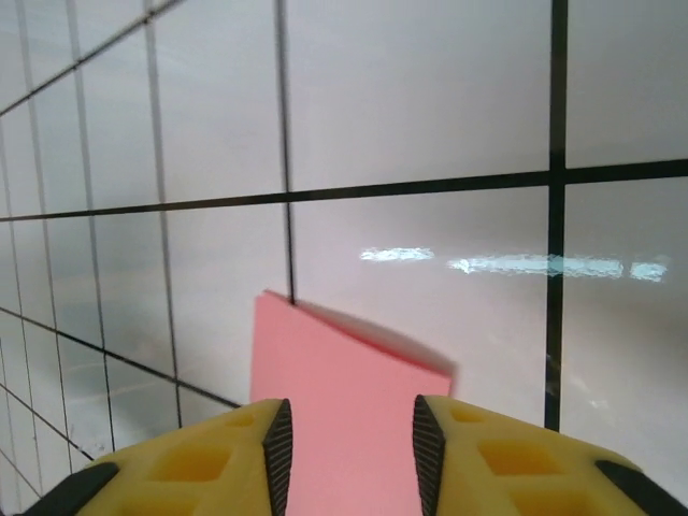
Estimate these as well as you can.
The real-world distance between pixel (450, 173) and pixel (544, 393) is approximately 2.7 inches.
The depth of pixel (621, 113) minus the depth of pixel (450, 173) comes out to -1.1 inches.
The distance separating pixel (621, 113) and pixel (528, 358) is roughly 2.6 inches.
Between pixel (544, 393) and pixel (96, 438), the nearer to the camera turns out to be pixel (544, 393).
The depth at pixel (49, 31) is 12.1 inches.
